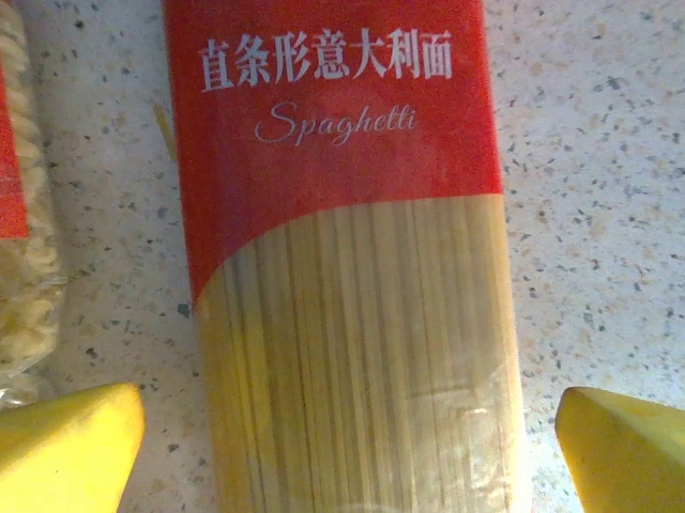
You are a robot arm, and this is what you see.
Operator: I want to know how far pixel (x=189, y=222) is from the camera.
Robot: Approx. 4.1 in.
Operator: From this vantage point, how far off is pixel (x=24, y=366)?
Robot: Approx. 3.8 in.
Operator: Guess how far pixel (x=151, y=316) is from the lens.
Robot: Approx. 4.7 in.
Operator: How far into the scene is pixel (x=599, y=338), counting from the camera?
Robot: Approx. 5.4 in.
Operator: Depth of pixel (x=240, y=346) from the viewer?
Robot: Approx. 3.9 in.
